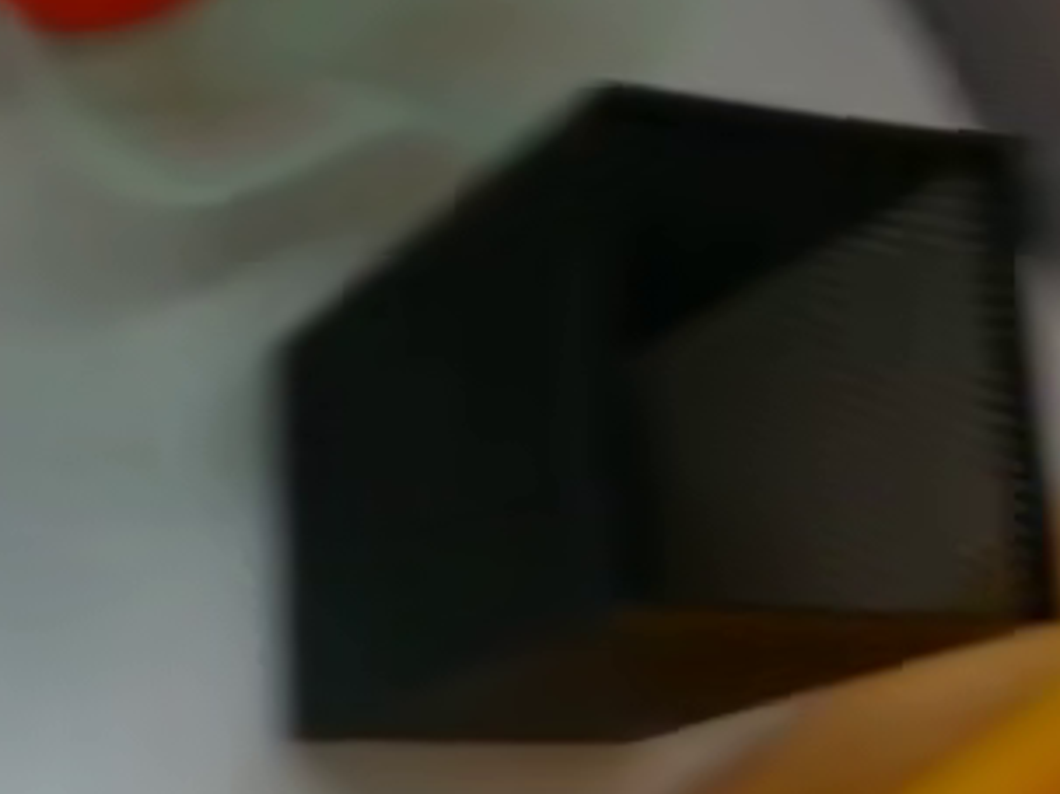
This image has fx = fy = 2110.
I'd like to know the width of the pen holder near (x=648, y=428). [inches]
4.8 inches
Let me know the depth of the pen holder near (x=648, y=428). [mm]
390 millimeters
